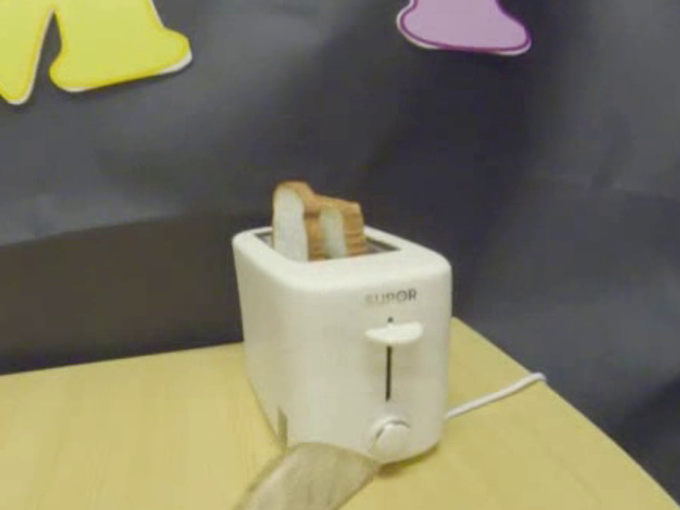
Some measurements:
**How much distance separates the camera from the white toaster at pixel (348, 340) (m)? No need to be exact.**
0.32 meters

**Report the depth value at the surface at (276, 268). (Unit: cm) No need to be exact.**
35 centimeters

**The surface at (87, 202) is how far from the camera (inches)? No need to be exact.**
20 inches

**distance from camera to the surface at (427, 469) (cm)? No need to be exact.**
35 centimeters

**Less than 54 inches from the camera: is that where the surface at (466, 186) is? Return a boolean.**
true

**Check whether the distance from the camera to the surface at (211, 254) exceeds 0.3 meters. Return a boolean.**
true

